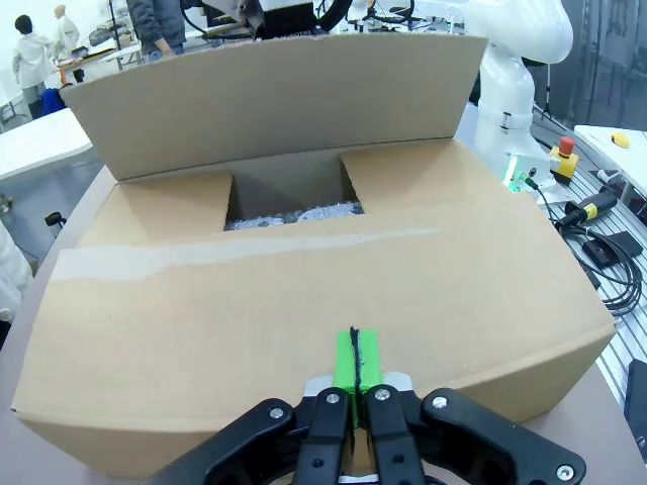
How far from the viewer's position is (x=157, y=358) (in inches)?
6.69

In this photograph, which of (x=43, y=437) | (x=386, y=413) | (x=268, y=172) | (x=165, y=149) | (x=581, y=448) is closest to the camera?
(x=386, y=413)

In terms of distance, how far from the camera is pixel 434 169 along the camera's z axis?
1.006 feet

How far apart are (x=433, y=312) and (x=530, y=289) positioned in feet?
0.213

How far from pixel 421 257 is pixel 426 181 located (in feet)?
0.338

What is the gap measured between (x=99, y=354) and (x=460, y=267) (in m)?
0.213

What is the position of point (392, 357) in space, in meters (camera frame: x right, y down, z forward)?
(0.034, 0.052, 0.166)

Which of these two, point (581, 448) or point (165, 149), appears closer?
point (581, 448)

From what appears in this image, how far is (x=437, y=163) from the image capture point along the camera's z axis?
12.36 inches

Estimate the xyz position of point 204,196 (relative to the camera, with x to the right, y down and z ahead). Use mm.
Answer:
(-98, -43, 300)

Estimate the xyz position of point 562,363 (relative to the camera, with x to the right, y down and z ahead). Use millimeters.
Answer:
(132, 64, 163)

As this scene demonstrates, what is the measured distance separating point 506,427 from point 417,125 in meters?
0.301

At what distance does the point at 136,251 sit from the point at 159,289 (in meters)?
0.043

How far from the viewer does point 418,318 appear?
0.181 meters

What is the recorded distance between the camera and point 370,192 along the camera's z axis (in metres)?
0.286

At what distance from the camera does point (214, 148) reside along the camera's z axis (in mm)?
315

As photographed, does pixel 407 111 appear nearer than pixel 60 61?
Yes

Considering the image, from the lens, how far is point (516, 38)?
0.487 metres

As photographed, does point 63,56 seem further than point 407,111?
Yes

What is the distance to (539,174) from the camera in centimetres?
67.5

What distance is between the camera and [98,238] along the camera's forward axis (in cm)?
26.4

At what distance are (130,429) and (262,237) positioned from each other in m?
0.138

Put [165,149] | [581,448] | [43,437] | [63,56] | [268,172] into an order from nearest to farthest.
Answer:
[43,437] → [581,448] → [165,149] → [268,172] → [63,56]
